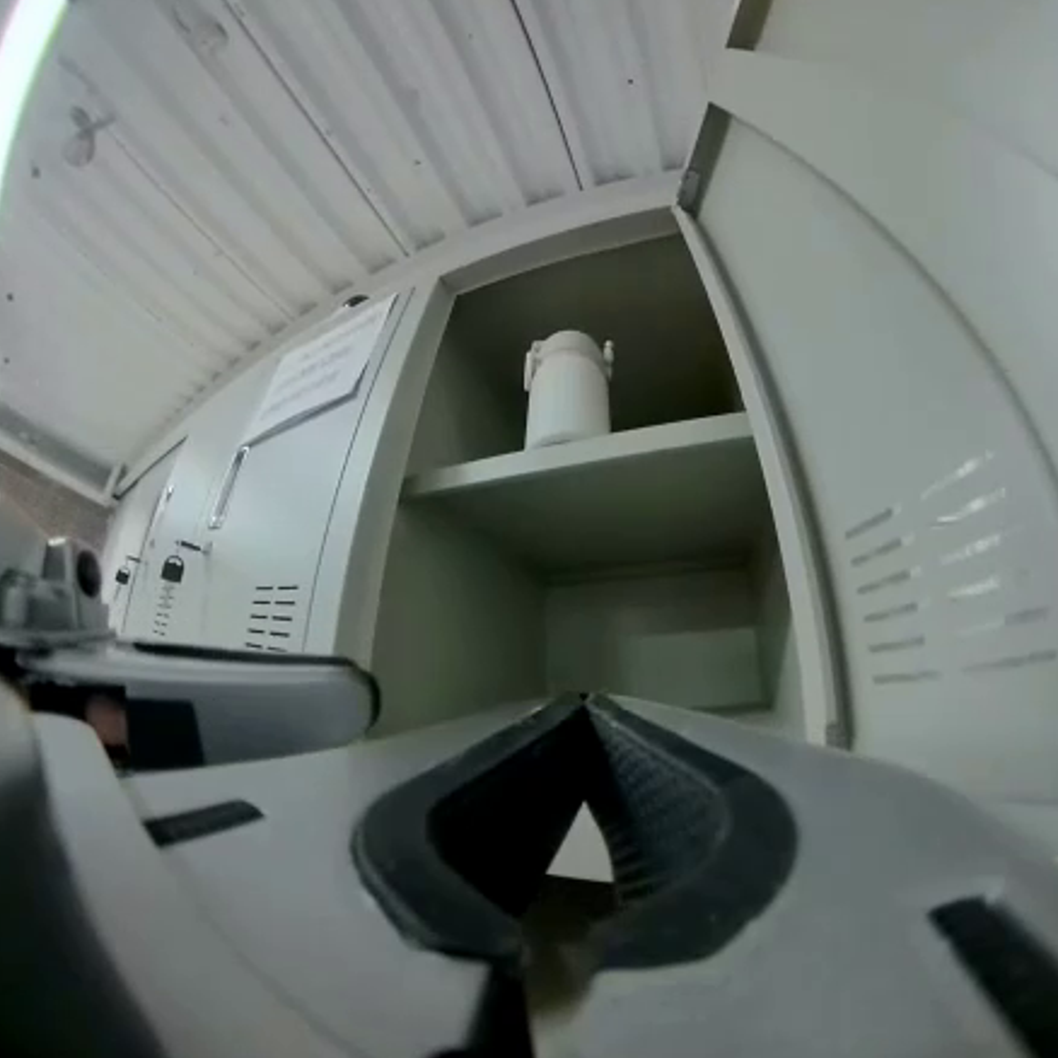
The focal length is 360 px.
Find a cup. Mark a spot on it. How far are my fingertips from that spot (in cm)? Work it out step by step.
Where the fingertips would meet: at (560, 689), depth ≈ 10.7 cm
Cup: at (566, 390), depth ≈ 27.8 cm
Ahead = object depth - fingertip depth = 27.8 - 10.7 = 17.1 cm
Right of the fingertips ≈ -0.6 cm
Down from the fingertips ≈ -15.4 cm
Total distance = √(ahead² + right² + down²) = √(17.1² + (-0.6)² + (-15.4)²) = 23.0 cm
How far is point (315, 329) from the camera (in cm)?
38.8
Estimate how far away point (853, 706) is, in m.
0.106
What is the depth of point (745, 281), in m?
0.195
